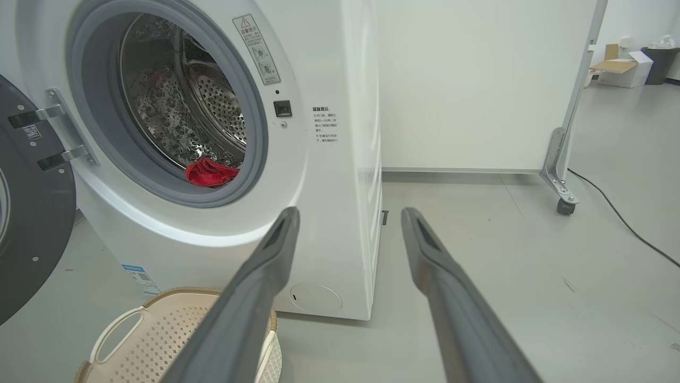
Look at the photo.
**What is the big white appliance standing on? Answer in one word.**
Floor

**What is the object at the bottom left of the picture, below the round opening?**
A beige laundry basket

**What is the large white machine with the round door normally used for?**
It is normally used for washing clothes.

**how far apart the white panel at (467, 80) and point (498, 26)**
Approximately 15.5 centimeters

